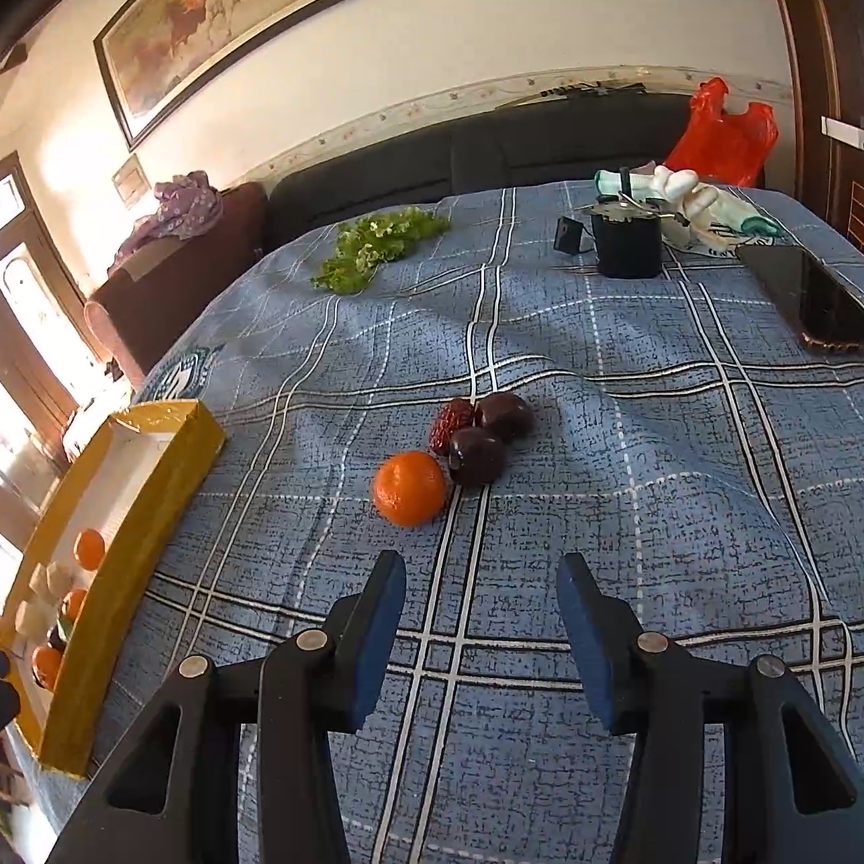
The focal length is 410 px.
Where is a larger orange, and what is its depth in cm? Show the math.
Position in the image: (408, 483)
Opposite edges: (398, 453), (419, 525)
Size in the image = sqrt((419 - 398)^2 + (525 - 453)^2) = 75 px
Actual size: about 3.4 cm
Depth = focal length * actual size / size in the image = 410 * 3.4 / 75 = 18.6 cm
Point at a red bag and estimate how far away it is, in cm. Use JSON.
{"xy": [728, 147], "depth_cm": 64.8}
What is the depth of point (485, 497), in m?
0.195
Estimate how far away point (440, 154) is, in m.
1.136
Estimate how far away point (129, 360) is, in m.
1.006
